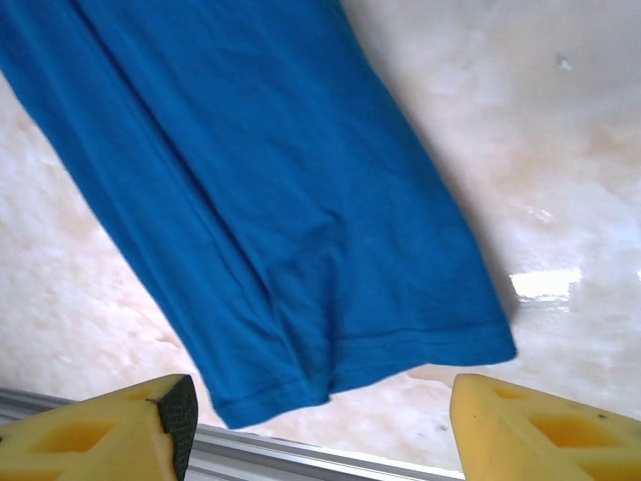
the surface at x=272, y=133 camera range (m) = 0.202
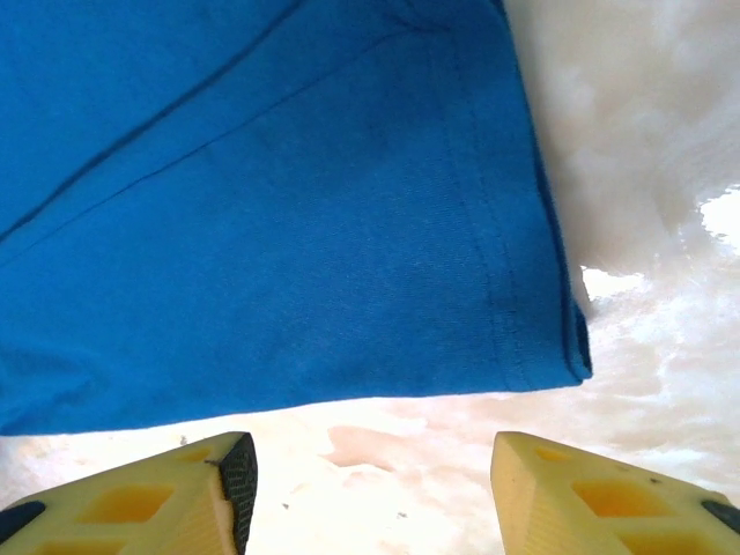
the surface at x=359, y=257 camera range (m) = 0.139
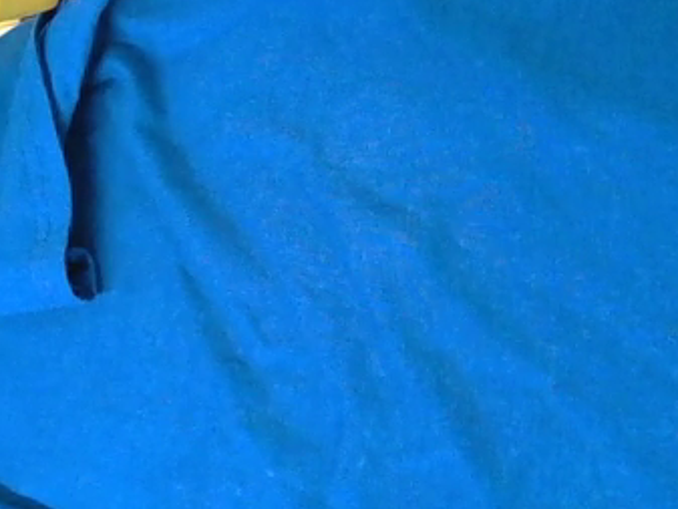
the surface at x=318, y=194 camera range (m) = 0.262
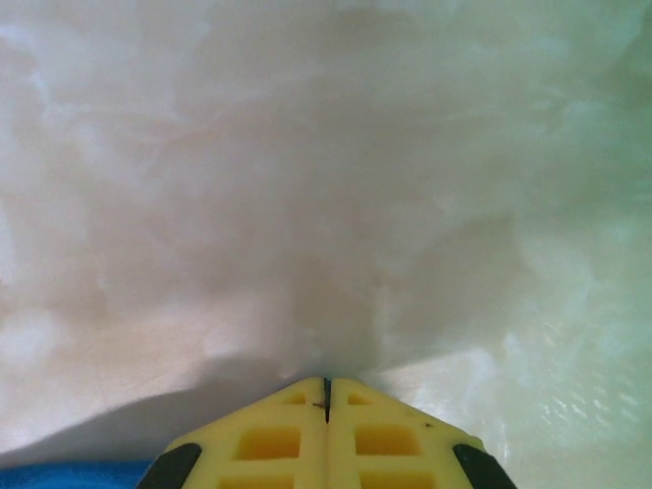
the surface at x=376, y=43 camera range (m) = 0.083
